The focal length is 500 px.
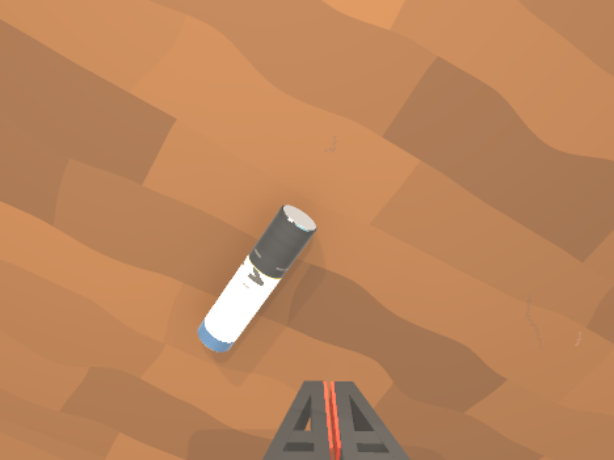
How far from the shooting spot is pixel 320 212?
0.424 feet

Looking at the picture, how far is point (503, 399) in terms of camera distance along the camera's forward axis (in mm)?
160

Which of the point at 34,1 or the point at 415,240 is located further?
the point at 415,240

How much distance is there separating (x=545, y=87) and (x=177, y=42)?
0.275ft

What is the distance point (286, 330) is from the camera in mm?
145

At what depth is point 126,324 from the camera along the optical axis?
0.142m

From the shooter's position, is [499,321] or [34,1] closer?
[34,1]

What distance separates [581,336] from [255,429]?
0.338 feet

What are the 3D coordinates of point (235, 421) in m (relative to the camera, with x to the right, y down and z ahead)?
(-0.023, 0.062, 0.160)

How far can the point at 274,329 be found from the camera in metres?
0.145

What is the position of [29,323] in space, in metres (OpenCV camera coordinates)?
(-0.080, 0.027, 0.141)

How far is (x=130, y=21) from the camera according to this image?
107 millimetres

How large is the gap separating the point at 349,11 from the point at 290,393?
11.0cm

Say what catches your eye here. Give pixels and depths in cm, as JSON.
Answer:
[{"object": "battery", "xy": [256, 278], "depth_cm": 12.5}]

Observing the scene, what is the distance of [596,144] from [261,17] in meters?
0.085

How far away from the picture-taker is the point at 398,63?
0.114 m

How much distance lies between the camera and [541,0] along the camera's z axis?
110mm

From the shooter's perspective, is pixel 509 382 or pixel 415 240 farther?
pixel 509 382
